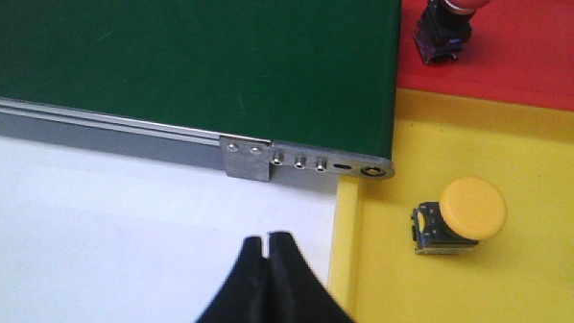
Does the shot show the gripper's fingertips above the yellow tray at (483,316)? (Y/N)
Y.

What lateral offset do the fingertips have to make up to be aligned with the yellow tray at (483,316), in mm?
144 millimeters right.

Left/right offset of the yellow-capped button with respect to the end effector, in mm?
117 millimeters right.

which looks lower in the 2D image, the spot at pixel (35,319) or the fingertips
The spot at pixel (35,319).

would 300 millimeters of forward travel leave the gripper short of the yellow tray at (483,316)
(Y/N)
N.

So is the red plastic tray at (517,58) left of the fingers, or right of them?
Right.

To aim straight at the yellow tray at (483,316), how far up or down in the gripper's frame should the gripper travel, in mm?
153 millimeters down.

